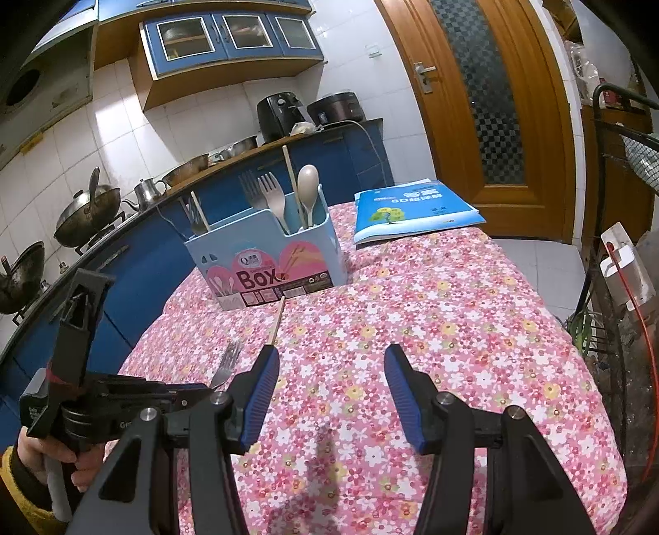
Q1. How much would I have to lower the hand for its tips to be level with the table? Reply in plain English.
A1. I'd estimate 5.9 cm.

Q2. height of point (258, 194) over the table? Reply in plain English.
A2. Its height is 12.0 cm.

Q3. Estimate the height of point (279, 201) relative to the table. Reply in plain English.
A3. It's 10.0 cm up.

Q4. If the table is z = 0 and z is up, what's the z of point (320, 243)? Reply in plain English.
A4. It's 5.1 cm up.

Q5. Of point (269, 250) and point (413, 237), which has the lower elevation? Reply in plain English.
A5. It's point (413, 237).

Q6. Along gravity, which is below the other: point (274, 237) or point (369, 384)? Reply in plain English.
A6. It's point (369, 384).

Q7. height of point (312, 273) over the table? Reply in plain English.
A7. Its height is 1.9 cm.

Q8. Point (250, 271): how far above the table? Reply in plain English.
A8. It's 4.6 cm up.

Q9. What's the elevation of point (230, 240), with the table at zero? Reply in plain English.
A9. Its height is 8.9 cm.

